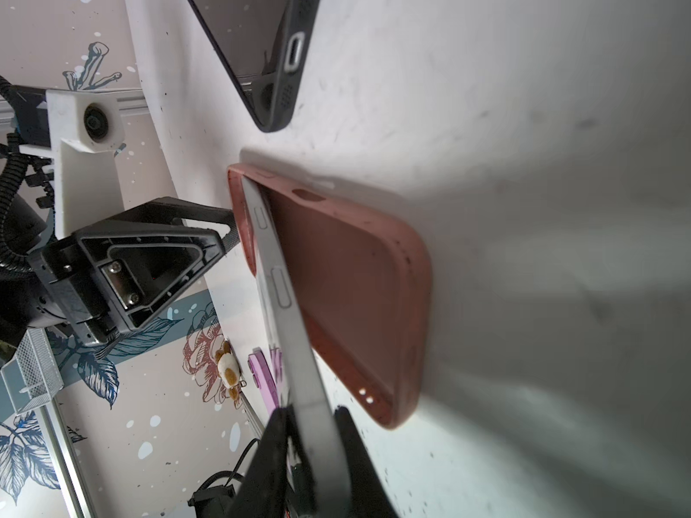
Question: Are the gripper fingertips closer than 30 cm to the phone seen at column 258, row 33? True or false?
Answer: True

